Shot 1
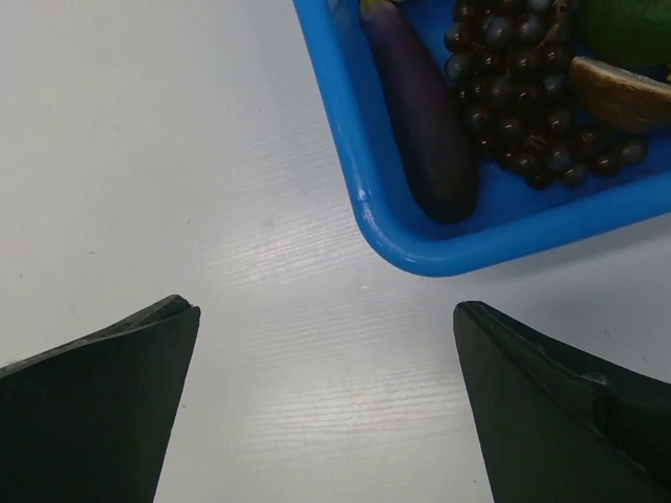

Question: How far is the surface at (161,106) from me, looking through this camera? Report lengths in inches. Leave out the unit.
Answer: 16

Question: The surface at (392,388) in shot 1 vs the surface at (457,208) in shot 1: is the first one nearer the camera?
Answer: nope

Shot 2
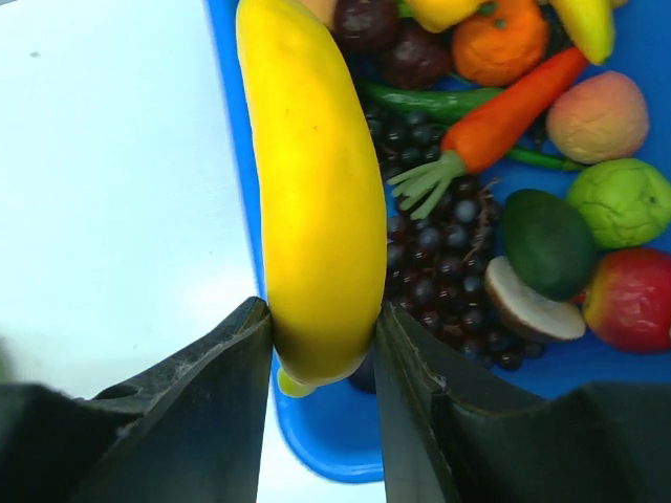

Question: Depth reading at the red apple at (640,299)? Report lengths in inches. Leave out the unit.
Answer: 12

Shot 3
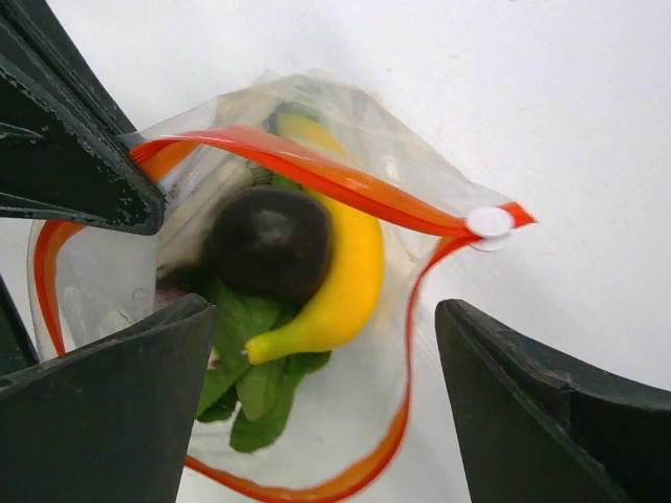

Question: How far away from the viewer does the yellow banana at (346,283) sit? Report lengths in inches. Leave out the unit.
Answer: 9

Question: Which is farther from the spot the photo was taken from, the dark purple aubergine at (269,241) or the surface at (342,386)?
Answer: surface at (342,386)

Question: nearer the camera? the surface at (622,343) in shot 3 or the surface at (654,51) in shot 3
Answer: surface at (622,343) in shot 3

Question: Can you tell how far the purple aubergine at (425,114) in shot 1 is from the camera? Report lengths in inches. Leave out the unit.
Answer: 12

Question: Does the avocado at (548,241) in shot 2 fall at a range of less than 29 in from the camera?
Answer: yep

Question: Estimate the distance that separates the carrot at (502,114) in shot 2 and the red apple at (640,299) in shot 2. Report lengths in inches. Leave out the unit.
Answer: 6

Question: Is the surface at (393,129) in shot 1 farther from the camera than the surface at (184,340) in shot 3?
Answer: yep

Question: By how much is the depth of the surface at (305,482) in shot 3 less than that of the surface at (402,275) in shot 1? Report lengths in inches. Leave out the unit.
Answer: 2

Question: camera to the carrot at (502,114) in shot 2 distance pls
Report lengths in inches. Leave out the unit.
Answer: 13

